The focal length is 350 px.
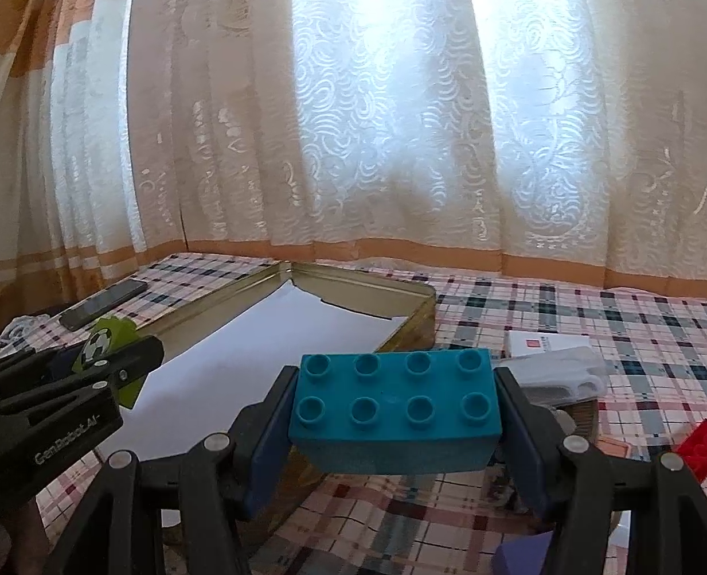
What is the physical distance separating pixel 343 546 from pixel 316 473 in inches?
1.93

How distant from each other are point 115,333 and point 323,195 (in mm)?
392

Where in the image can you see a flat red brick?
(702, 446)

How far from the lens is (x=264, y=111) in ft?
1.552

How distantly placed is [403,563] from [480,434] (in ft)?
0.360

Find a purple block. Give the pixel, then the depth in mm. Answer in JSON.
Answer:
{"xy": [522, 568], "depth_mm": 103}

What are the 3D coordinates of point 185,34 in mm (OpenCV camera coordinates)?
(-325, -453, 468)

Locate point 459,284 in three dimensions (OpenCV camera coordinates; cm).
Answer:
(13.6, -0.4, 44.1)

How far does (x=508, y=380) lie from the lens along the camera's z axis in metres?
0.096

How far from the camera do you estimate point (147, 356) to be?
0.534 ft

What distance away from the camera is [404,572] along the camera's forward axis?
12.9 cm

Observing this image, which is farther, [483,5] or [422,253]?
[422,253]

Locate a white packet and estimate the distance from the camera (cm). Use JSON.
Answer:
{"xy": [553, 362], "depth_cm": 21.7}

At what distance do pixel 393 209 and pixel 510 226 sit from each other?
0.168m

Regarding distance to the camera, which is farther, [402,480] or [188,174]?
[188,174]

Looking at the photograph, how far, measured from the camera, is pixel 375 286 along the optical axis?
35.9cm

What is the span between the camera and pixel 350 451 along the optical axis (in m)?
0.097

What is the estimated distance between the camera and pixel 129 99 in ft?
1.763

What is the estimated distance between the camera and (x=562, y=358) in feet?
0.715

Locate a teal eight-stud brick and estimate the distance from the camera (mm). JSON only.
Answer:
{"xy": [395, 402], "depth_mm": 97}

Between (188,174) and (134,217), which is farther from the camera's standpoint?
(134,217)
